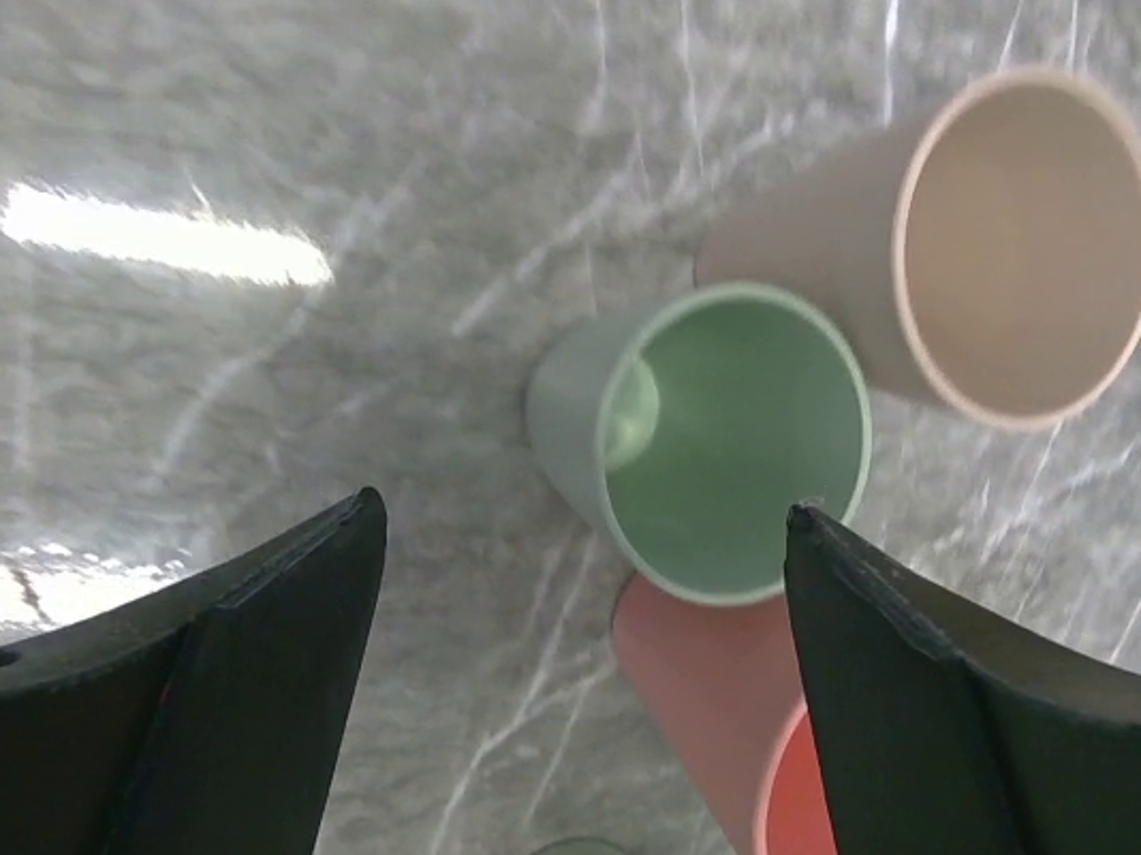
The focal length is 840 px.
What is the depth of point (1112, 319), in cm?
22.4
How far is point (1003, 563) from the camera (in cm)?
38.5
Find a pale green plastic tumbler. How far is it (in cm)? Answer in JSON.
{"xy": [701, 413], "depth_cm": 28.8}
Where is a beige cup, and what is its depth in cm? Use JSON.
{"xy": [977, 242], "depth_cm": 26.0}
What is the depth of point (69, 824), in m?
0.07
